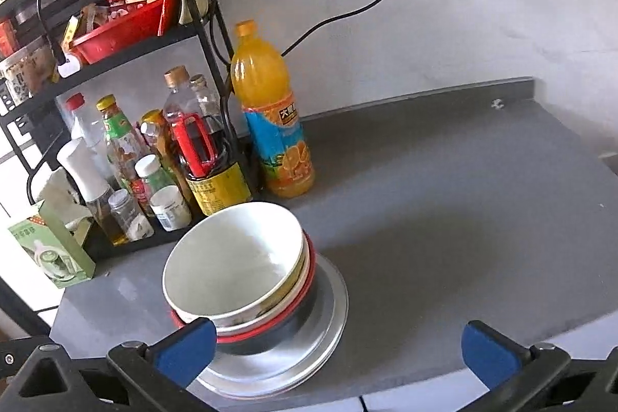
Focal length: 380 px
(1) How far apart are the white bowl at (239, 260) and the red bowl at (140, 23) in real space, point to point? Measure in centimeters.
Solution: around 36.6 centimetres
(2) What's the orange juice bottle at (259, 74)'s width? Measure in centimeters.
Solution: around 7.7 centimetres
